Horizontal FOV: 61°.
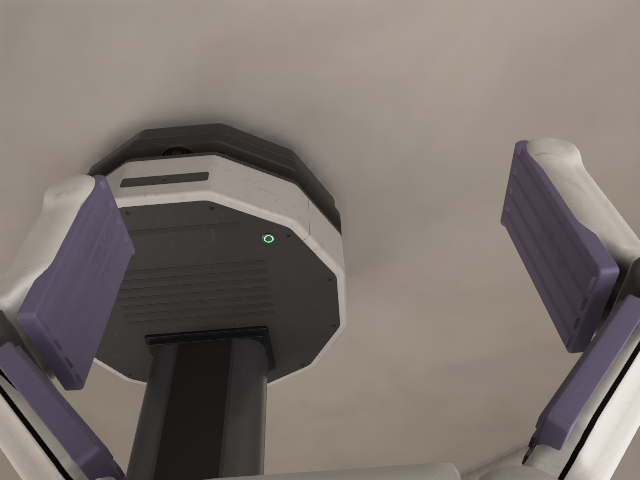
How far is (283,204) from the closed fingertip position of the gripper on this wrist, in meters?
0.757

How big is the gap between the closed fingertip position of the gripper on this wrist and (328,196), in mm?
960

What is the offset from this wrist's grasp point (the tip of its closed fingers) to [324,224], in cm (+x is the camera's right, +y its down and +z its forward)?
(1.0, -1.7, 84.3)

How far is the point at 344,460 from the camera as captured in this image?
197.2 centimetres

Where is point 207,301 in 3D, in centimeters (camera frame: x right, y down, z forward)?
(-20.5, 11.2, 98.7)

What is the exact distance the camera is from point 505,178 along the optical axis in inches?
45.18

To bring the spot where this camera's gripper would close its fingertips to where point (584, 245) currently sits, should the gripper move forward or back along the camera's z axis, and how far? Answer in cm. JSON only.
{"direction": "back", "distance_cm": 3.7}

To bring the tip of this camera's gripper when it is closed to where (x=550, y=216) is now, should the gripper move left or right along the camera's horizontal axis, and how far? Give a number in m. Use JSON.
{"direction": "right", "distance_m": 0.049}

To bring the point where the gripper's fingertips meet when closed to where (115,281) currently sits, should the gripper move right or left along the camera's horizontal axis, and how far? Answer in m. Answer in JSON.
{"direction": "left", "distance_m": 0.047}

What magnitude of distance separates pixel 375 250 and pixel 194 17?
64.0 cm

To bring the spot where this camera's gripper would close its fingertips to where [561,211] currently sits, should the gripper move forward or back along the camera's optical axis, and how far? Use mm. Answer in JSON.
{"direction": "back", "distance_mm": 29}

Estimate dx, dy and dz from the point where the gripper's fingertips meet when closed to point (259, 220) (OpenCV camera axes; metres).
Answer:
(-0.095, -0.020, 0.731)

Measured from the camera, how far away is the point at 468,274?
134.1 centimetres

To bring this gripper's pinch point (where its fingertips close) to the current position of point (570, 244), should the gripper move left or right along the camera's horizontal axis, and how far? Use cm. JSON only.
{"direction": "right", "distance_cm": 4.9}

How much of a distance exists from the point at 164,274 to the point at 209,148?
232 millimetres

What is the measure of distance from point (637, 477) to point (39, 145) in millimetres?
1845

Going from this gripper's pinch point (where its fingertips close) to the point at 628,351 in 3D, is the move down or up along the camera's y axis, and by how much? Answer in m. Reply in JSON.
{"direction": "down", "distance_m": 0.028}

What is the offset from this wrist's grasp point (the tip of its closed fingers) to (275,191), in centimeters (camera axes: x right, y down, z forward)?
(-7.3, -7.0, 76.9)

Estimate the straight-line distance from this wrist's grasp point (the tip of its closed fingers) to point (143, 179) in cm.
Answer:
78.1

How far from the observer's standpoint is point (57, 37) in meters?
0.910
